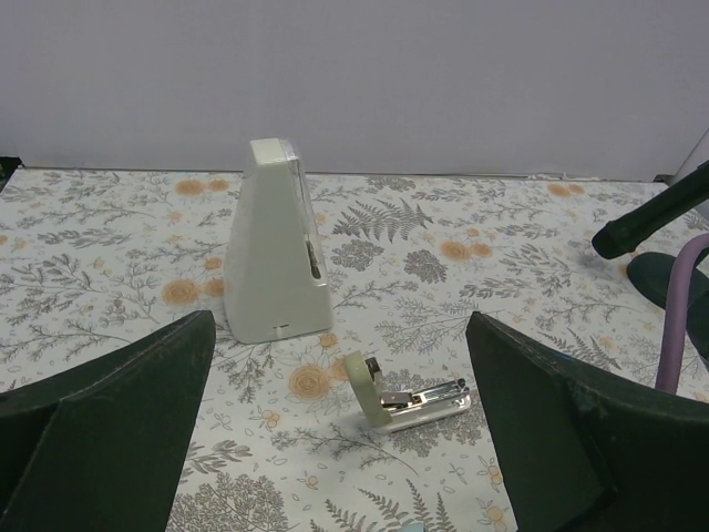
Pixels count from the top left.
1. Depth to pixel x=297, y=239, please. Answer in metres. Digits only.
0.387
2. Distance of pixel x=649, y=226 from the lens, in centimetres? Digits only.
53.9
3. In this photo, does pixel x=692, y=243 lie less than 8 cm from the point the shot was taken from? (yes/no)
No.
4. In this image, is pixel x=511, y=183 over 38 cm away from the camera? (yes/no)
Yes.
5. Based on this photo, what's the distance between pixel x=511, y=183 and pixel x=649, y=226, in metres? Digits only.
0.250
